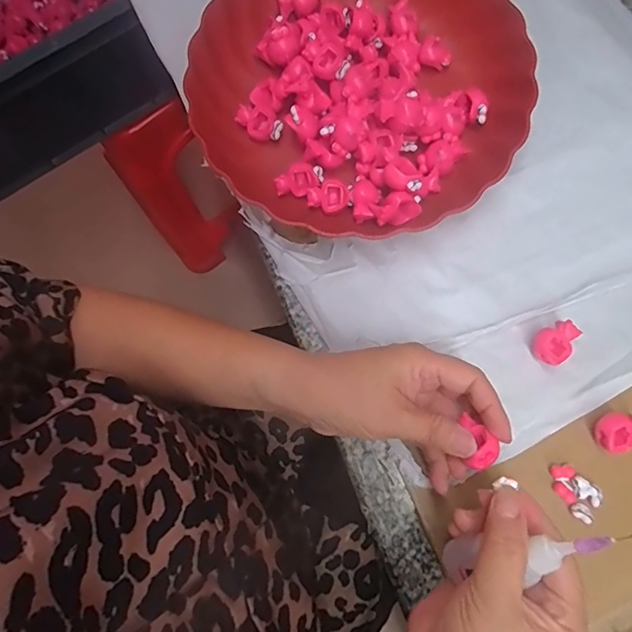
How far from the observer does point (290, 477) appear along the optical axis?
451 millimetres

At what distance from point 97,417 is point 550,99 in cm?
38.3

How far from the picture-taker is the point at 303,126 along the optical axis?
337 mm

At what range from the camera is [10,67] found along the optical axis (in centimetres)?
48.8

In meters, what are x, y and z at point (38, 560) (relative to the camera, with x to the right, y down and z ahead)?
(-0.090, 0.079, 0.164)

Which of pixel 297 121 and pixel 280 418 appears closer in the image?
pixel 297 121

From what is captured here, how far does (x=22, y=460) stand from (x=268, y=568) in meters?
0.137

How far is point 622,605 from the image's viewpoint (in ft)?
1.027

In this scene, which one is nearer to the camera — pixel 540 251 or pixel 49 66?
pixel 540 251

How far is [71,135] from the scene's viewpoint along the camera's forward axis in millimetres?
640

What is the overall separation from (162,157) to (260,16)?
417mm

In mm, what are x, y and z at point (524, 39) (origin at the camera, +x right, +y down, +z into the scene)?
(150, -199, 320)

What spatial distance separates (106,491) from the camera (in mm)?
200

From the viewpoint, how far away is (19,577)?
0.157 meters

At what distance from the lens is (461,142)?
1.159 feet

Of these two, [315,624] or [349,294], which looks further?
[349,294]

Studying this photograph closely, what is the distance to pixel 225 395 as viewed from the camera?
12.64 inches

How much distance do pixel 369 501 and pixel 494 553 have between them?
0.360 feet

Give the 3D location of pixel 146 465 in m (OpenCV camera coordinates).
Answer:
(-0.077, 0.068, 0.226)

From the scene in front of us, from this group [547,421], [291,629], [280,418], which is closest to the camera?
[291,629]

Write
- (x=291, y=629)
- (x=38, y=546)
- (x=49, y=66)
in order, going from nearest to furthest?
1. (x=38, y=546)
2. (x=291, y=629)
3. (x=49, y=66)

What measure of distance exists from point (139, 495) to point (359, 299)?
19.0cm

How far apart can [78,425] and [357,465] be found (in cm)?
18.8
